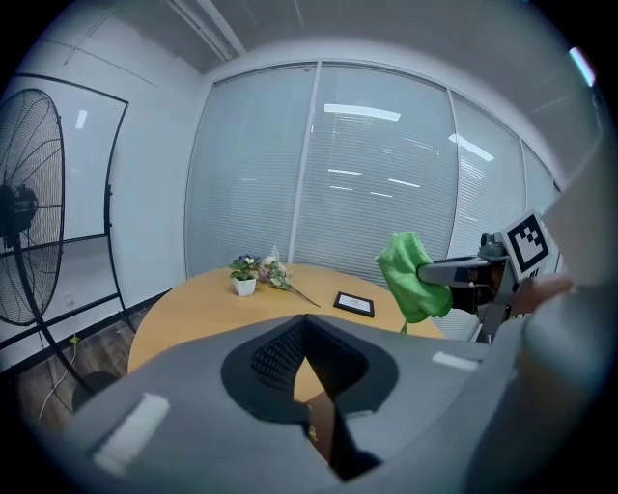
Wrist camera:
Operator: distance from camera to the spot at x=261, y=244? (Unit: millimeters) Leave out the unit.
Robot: 1010
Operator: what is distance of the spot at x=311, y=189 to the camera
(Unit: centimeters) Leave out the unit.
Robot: 90.4
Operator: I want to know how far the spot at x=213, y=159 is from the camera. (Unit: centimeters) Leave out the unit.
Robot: 99.4
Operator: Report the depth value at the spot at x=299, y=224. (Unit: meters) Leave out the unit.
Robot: 0.950
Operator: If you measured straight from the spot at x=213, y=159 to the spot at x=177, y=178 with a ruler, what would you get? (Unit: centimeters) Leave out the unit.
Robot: 40.3
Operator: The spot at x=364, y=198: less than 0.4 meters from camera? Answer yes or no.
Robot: no
